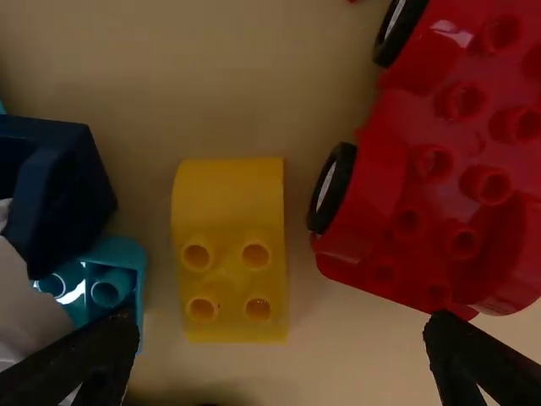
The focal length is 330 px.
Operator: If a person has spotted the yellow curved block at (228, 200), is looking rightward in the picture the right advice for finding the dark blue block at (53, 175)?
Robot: No
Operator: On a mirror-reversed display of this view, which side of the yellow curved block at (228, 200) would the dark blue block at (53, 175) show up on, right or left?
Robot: Right
